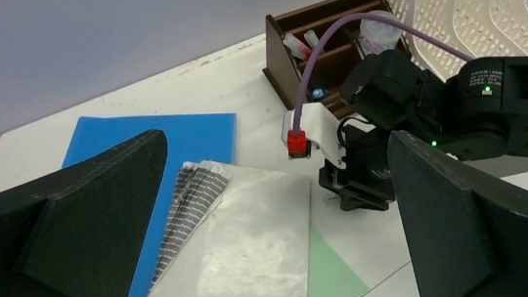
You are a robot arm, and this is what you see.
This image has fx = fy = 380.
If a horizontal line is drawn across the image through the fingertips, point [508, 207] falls below it.
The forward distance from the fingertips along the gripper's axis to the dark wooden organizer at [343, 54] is 0.324 m.
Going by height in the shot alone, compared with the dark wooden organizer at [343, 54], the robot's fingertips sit lower.
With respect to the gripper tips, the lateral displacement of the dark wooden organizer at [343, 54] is 0.084 m to the right.
